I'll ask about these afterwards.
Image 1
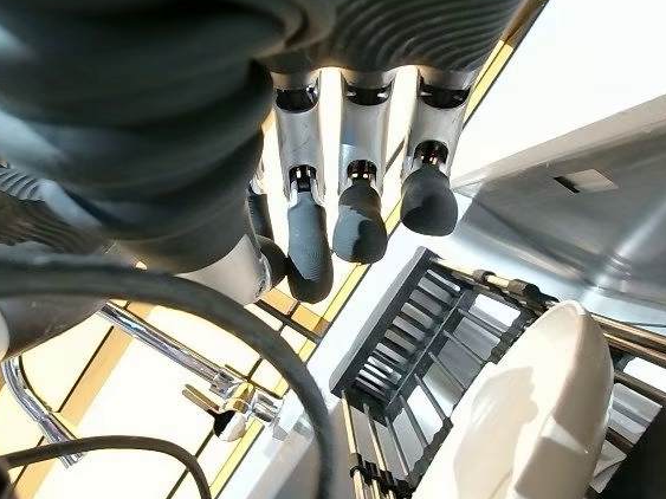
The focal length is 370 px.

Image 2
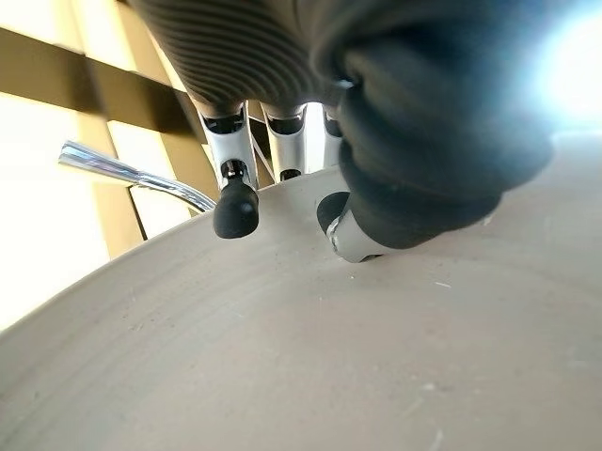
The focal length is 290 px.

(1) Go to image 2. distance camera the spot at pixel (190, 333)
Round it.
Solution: 0.13 metres
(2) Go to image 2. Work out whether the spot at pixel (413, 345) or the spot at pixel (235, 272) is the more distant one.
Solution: The spot at pixel (235, 272)
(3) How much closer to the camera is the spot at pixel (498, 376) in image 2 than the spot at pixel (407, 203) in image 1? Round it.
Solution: 0.04 metres
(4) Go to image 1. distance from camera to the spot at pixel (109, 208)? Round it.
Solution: 0.08 metres
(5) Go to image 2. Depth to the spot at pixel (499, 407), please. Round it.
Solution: 0.10 metres
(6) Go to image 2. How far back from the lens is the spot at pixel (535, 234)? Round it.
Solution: 0.12 metres
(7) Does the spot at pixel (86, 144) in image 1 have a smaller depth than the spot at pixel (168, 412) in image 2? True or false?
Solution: True
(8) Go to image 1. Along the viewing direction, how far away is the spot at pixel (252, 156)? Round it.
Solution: 0.09 metres
